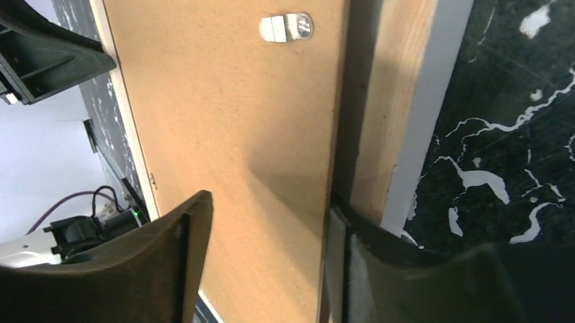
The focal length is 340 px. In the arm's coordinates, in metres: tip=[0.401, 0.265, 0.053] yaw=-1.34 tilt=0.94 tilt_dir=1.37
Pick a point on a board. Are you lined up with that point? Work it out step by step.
Board: pixel (234, 95)
Where the gripper would land if it went straight down: (294, 183)
Offset right in the image ≈ -0.050 m
Offset up in the image ≈ 0.029 m
Image right, in the arm's axes = (cos(yaw), sin(yaw)) = (cos(-1.34), sin(-1.34)) = (0.229, -0.973)
Image up, in the arm's axes = (-sin(yaw), cos(yaw)) = (0.973, 0.229)
Move = offset right * image right + offset up * image up = -0.050 * (0.229, -0.973) + 0.029 * (0.973, 0.229) = (0.017, 0.055) m
Target = tip + move = (0.401, 0.265) + (0.017, 0.055) = (0.418, 0.320) m
Distance to move = sqrt(0.017^2 + 0.055^2) = 0.058 m
Lined up (within 0.02 m)? 0.058 >= 0.02, so no
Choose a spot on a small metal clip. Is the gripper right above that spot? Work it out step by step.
Small metal clip: pixel (287, 27)
Where the gripper would land if it went straight down: (294, 183)
Offset right in the image ≈ -0.007 m
Offset up in the image ≈ 0.068 m
Image right, in the arm's axes = (cos(yaw), sin(yaw)) = (cos(-1.34), sin(-1.34)) = (0.229, -0.973)
Image up, in the arm's axes = (-sin(yaw), cos(yaw)) = (0.973, 0.229)
Move = offset right * image right + offset up * image up = -0.007 * (0.229, -0.973) + 0.068 * (0.973, 0.229) = (0.065, 0.022) m
Target = tip + move = (0.401, 0.265) + (0.065, 0.022) = (0.466, 0.287) m
Distance to move = sqrt(0.065^2 + 0.022^2) = 0.069 m
Lined up (within 0.02 m)? 0.069 >= 0.02, so no
